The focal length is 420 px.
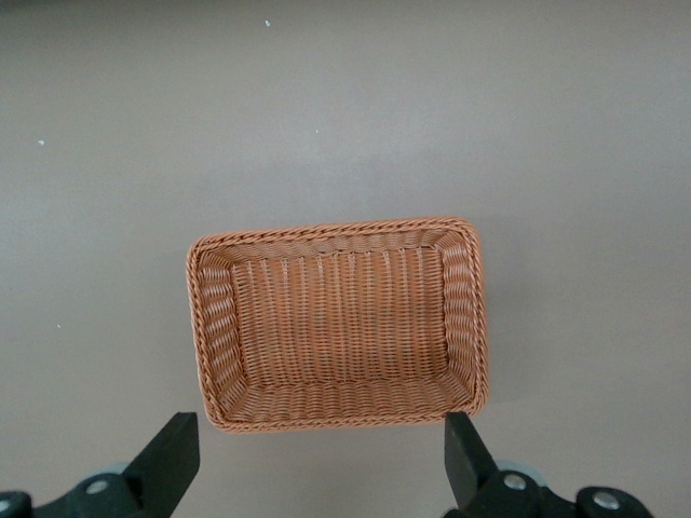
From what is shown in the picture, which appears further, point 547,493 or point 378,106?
point 378,106

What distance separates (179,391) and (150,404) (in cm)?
4.5

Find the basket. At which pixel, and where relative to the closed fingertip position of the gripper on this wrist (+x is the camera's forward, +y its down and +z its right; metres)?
(336, 409), offset (0.341, 0.114, -0.005)

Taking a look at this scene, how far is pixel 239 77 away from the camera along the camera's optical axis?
531mm

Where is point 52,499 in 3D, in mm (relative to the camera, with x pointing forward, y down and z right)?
(582, 329, -415)

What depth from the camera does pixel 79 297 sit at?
560mm

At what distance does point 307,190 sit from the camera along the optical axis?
540mm

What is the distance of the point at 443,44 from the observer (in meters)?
0.521

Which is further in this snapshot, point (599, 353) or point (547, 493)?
point (599, 353)

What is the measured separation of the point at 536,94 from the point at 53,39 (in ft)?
2.035

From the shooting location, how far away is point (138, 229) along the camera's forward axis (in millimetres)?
551

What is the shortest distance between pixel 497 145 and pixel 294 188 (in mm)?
264

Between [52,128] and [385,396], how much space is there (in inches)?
21.82

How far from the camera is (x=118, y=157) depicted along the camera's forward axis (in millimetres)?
544

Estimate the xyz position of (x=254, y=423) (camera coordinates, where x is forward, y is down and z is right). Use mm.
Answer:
(495, 190, -112)

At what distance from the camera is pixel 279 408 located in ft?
1.700

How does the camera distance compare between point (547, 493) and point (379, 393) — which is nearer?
point (547, 493)

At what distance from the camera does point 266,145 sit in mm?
537
